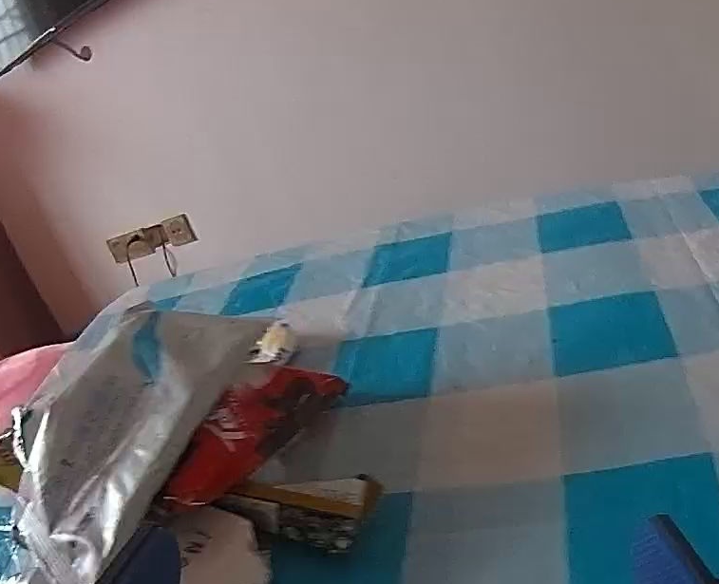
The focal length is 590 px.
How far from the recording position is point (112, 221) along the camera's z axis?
5.759ft

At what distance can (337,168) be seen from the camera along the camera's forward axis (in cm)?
149.0

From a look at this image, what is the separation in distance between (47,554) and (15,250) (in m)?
2.116

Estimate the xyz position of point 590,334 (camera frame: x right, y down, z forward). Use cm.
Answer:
(10.6, 1.8, 25.6)

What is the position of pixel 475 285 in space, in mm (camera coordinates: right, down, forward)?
(65, -4, 327)

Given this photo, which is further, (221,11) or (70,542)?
(221,11)

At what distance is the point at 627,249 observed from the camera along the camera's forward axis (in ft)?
1.005

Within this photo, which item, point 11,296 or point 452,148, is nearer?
point 452,148

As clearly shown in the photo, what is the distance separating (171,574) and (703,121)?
1.437 m

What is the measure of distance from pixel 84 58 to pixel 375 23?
851 millimetres

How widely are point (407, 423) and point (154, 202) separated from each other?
5.256 feet

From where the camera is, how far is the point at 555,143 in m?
1.312

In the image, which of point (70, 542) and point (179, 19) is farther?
point (179, 19)

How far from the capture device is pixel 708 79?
43.95 inches

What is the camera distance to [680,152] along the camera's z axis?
1.227 meters

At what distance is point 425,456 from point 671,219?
0.217 m

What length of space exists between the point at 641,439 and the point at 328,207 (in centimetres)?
140.3

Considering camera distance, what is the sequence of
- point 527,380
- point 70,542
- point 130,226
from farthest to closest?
1. point 130,226
2. point 527,380
3. point 70,542

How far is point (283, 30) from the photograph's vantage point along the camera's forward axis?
4.331ft

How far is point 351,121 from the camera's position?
141.2cm

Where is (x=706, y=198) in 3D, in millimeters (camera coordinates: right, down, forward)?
(219, -66, 325)

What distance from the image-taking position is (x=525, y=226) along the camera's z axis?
367 millimetres

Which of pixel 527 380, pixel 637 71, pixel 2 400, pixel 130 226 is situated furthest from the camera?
pixel 130 226
